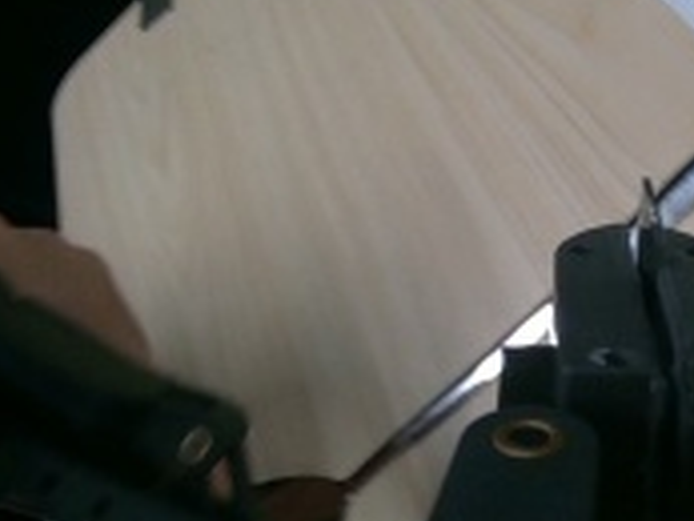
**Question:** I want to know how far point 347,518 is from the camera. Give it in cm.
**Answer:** It's 24.5 cm away.

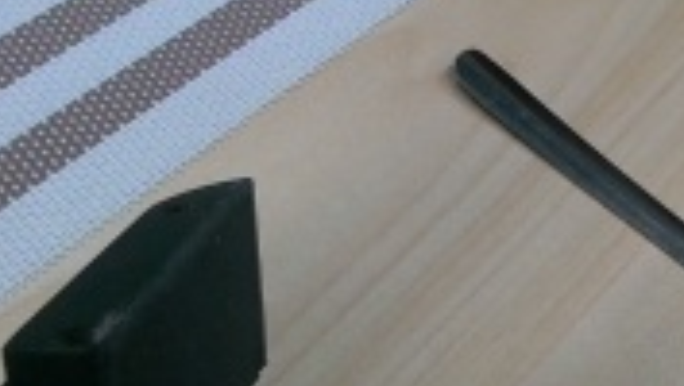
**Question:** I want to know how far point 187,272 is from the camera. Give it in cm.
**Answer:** It's 8.2 cm away.

